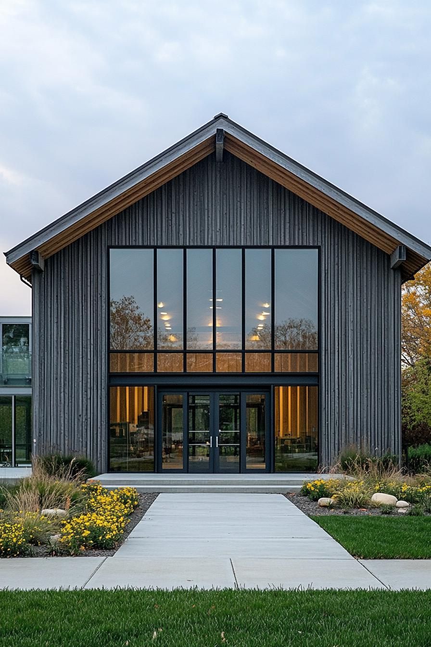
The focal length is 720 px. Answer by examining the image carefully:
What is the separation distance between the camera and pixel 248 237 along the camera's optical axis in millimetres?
18703

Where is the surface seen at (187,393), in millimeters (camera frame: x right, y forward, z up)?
(-716, 18578, -1798)

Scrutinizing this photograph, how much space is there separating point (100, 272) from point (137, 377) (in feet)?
9.47

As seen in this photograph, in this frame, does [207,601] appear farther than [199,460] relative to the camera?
No

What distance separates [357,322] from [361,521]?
312 inches

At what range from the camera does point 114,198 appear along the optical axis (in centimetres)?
1758

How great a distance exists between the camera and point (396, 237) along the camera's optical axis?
1758cm

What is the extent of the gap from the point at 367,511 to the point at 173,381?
7.09 m

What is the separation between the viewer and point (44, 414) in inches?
722

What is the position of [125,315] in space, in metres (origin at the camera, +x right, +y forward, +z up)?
(-2.33, 18.64, 0.22)

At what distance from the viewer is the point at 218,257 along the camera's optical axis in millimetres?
18719

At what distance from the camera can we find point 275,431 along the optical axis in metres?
18.5

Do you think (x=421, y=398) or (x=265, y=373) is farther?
(x=421, y=398)

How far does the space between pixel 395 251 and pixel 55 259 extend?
8.74 metres

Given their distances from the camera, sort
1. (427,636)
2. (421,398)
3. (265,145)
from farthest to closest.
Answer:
(421,398)
(265,145)
(427,636)

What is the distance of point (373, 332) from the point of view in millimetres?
18594

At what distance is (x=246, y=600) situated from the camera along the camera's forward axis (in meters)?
6.58

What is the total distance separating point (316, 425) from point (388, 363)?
8.04ft

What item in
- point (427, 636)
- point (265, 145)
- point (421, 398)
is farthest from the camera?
point (421, 398)

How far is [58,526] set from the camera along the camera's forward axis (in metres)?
10.1

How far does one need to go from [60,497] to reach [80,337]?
7051mm

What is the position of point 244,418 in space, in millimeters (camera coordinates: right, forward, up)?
(751, 18531, -2452)

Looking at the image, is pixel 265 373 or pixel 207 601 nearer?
pixel 207 601
